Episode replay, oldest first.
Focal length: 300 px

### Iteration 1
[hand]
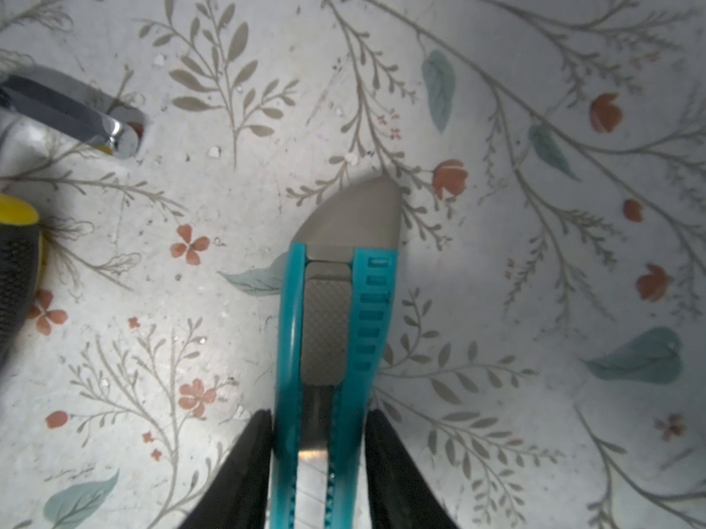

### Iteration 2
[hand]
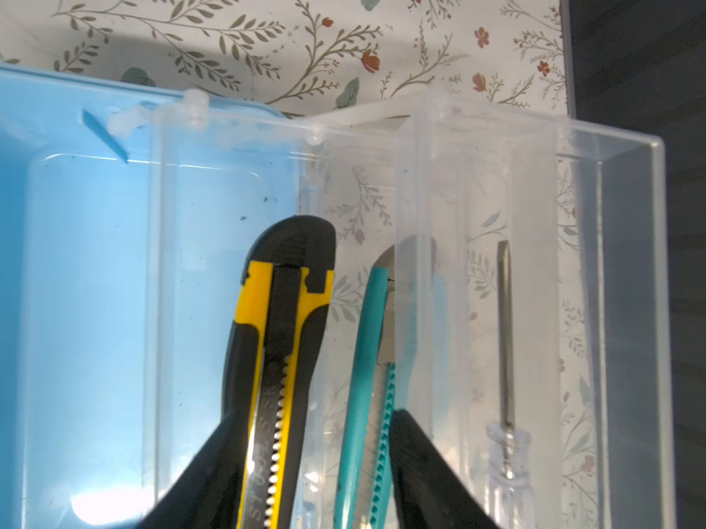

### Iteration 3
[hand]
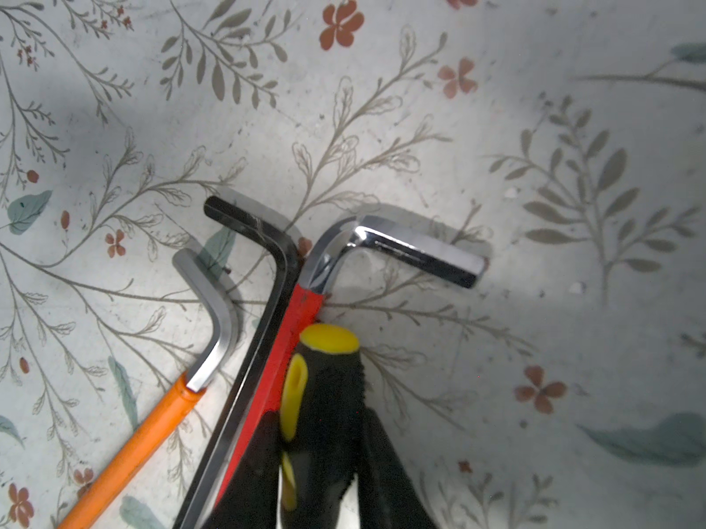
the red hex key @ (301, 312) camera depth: 0.10 meters
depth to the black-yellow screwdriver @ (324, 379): 0.08 meters
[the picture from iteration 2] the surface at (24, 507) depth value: 0.15 meters
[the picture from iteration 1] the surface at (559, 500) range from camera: 0.12 meters
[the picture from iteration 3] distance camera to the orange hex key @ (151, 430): 0.11 meters
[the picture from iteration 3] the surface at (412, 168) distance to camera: 0.10 meters
